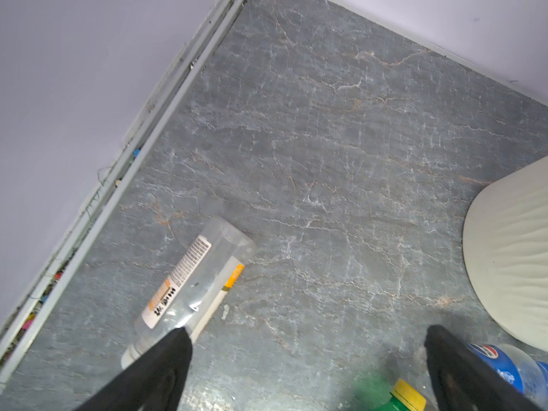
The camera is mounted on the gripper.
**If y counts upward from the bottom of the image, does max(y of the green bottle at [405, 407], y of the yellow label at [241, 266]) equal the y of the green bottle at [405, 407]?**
no

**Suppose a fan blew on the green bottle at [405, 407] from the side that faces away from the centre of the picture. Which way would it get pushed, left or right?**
left

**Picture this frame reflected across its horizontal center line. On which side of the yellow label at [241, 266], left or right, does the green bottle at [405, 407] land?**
right

